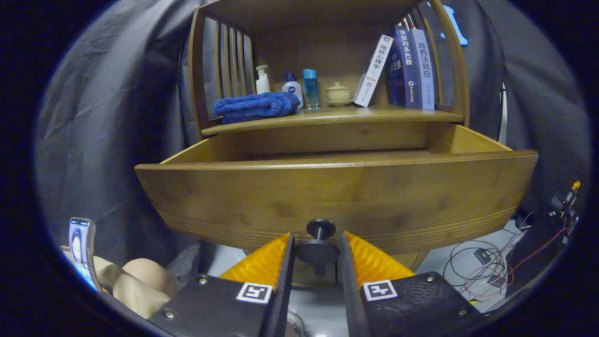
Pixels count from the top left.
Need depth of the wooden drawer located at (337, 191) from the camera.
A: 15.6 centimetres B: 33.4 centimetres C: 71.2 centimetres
A
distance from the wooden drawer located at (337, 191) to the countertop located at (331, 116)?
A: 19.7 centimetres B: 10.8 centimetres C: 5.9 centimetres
A
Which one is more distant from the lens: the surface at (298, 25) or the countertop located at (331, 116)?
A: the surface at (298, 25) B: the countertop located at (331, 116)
A
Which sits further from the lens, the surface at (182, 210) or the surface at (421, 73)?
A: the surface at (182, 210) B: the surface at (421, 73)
B
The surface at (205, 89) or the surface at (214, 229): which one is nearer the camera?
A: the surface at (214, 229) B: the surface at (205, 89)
A
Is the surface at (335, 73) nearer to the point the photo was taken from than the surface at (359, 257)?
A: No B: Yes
A
